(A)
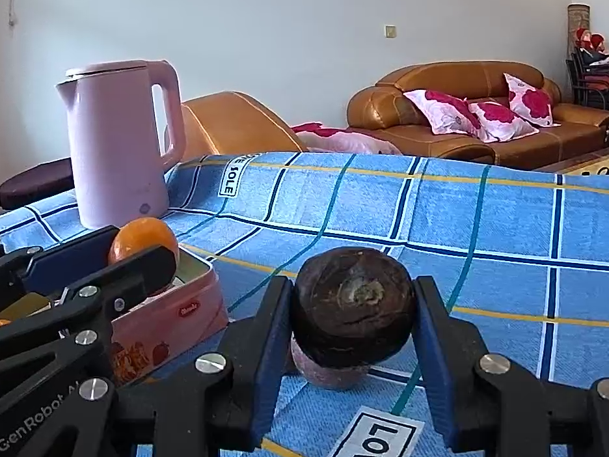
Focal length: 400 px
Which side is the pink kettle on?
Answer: left
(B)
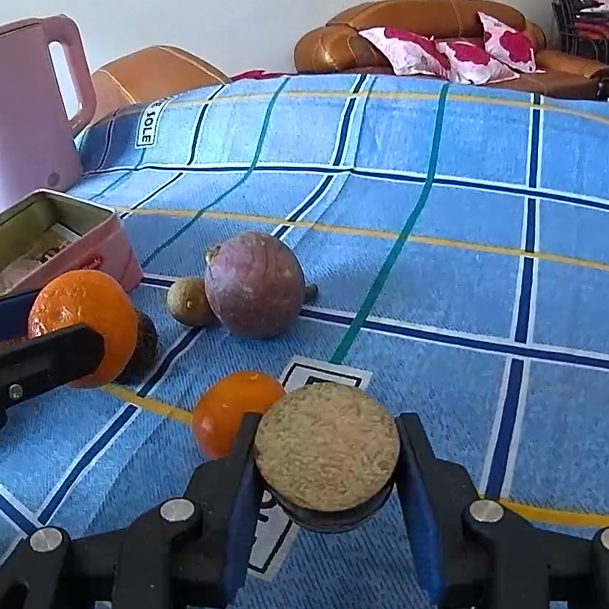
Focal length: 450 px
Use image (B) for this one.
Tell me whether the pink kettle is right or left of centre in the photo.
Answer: left
